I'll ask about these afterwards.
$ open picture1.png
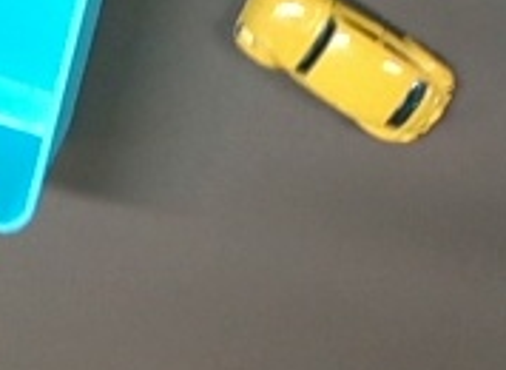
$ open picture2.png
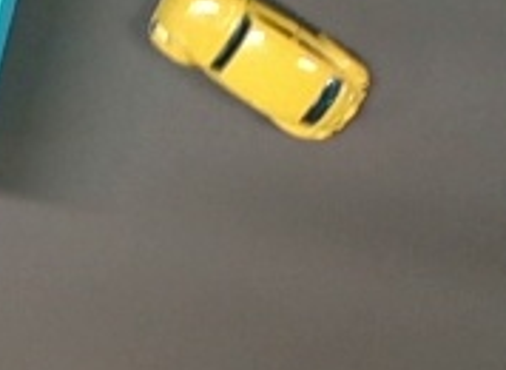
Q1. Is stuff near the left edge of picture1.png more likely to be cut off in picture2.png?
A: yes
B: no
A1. A

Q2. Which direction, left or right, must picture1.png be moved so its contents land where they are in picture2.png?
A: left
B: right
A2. A

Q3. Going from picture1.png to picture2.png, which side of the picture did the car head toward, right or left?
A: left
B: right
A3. A

